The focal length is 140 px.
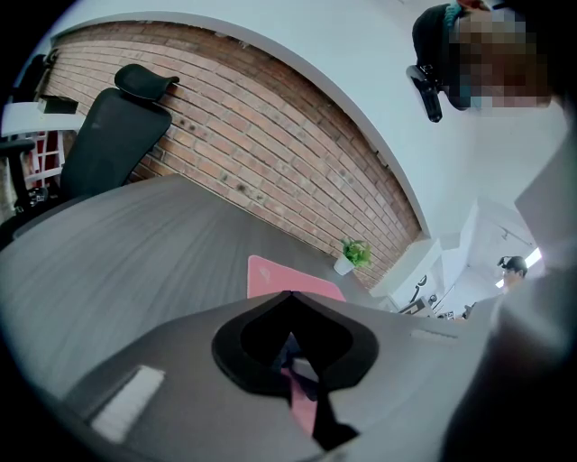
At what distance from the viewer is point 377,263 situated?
3.515 feet

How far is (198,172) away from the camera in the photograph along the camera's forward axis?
52.9 cm

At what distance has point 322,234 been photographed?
0.805 meters

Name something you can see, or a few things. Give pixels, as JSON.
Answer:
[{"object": "black office chair", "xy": [112, 135]}]

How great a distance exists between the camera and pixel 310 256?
66.1 centimetres

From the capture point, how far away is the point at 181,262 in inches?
8.57

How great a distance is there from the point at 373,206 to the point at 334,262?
0.446m

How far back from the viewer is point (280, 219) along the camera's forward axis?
71.0 cm

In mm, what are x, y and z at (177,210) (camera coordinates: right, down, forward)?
(-318, -47, 318)

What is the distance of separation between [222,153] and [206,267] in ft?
1.661

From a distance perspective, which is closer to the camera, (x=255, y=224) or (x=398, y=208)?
(x=255, y=224)

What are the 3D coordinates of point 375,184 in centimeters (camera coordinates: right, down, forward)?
(52.8, -26.4, 73.9)

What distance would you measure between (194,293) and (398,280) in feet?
5.063

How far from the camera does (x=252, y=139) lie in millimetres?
525

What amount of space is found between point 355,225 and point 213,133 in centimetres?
92.6

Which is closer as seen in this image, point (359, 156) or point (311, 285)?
point (311, 285)

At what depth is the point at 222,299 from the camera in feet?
0.706

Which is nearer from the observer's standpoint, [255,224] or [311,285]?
[311,285]
